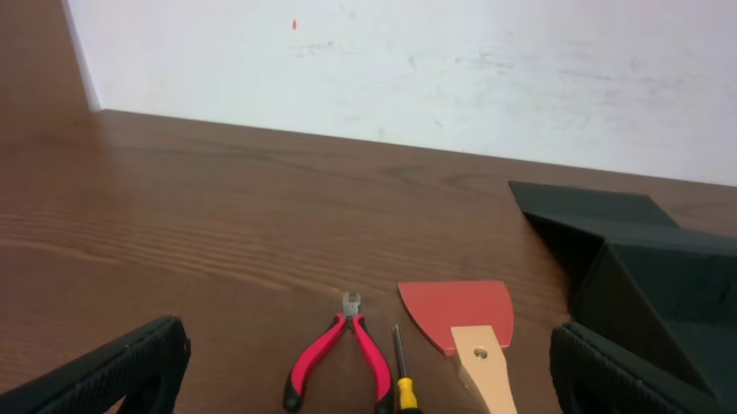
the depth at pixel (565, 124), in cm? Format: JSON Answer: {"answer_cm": 55.8}
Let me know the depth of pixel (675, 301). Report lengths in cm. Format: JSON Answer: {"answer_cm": 29.6}
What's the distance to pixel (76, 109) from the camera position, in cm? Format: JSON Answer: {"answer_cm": 64.3}
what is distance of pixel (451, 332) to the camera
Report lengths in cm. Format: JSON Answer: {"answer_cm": 28.9}
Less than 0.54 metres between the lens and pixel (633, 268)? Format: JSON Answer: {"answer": true}
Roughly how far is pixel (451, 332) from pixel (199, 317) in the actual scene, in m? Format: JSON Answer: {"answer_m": 0.202}
